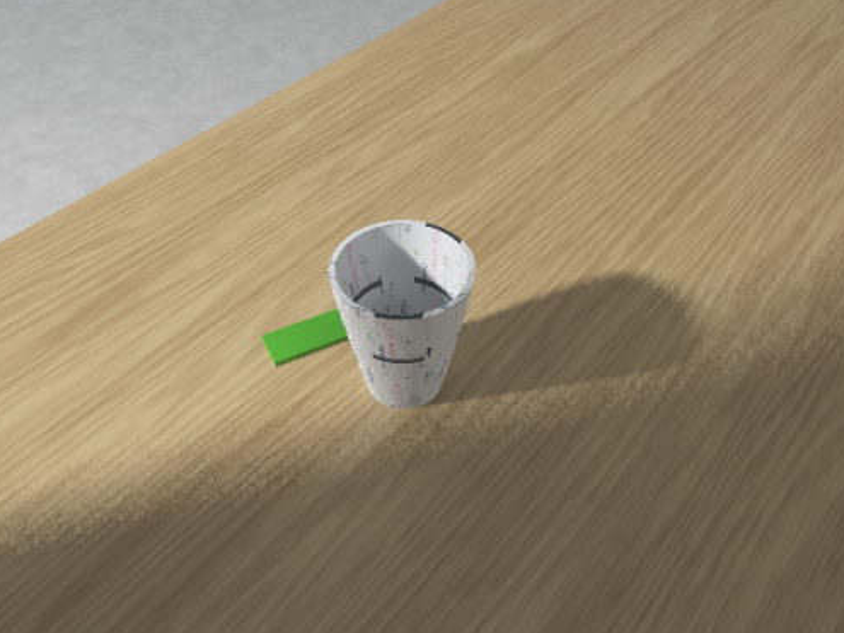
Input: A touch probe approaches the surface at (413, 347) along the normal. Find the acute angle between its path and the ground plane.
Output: 9°
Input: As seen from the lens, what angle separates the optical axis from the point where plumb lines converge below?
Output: 44°
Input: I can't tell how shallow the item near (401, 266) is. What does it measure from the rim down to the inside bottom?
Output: 78 millimeters
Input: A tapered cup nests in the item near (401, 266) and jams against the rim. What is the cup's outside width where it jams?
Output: 62 millimeters
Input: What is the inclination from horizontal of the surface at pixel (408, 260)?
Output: 81°
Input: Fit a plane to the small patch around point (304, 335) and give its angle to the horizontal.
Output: 0°
